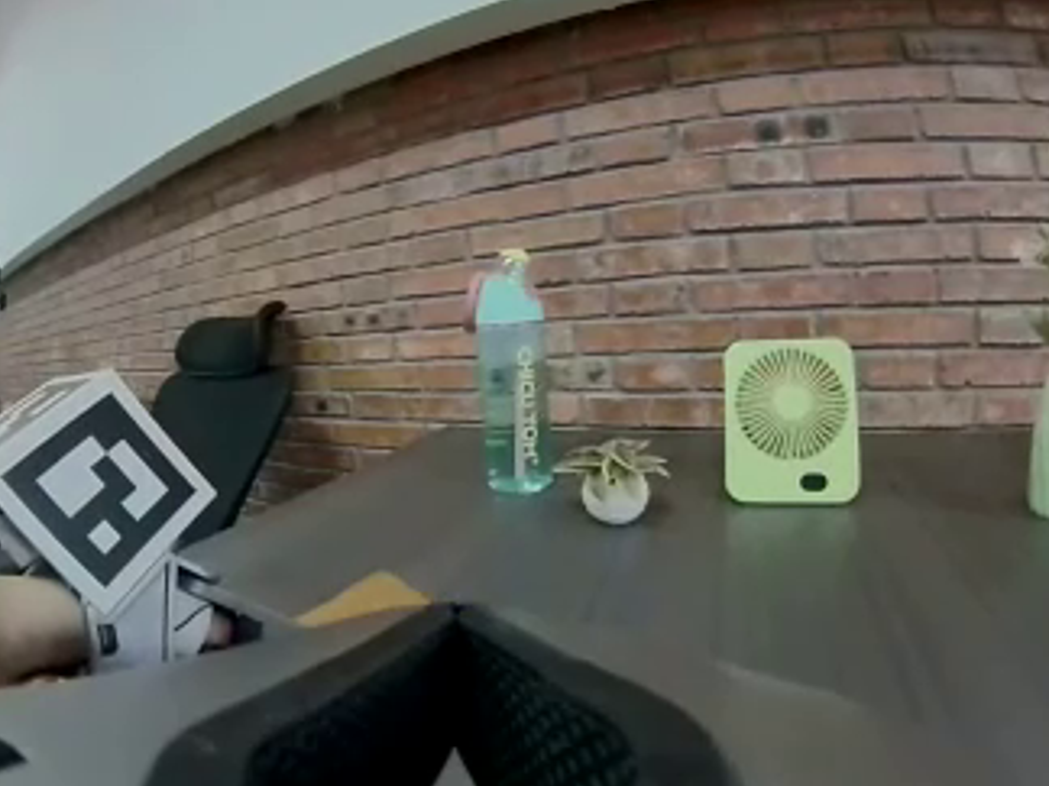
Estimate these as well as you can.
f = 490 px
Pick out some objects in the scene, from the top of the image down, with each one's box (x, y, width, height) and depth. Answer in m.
clear blue water bottle: [476, 249, 78, 246], 0.512 m
black office chair: [152, 301, 143, 246], 0.914 m
green square fan: [725, 340, 136, 165], 0.436 m
small potted plant: [557, 437, 113, 87], 0.418 m

